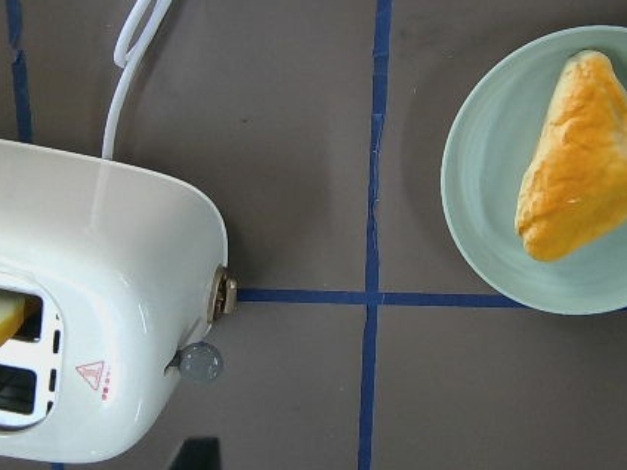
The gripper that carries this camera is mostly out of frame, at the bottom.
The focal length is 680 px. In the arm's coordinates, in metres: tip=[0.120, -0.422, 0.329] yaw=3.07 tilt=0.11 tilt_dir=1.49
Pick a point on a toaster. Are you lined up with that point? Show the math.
Toaster: at (113, 249)
Going straight down, the gripper lands at: (392, 189)
Gap right in the picture ≈ -0.149 m
Gap up in the picture ≈ -0.005 m
Picture right, in the arm's axes = (cos(yaw), sin(yaw)) = (cos(3.07), sin(3.07)) = (-0.997, 0.072)
Picture up, in the arm's axes = (-sin(yaw), cos(yaw)) = (-0.072, -0.997)
Move = gap right × picture right + gap up × picture up = -0.149 × (-0.997, 0.072) + (-0.005) × (-0.072, -0.997) = (0.149, -0.006) m
Target = tip + move = (0.120, -0.422) + (0.149, -0.006) = (0.269, -0.428) m
Length of the move = √(0.149² + (-0.006)²) = 0.149 m
Lined up (within 0.02 m)? 0.149 ≥ 0.02, so no
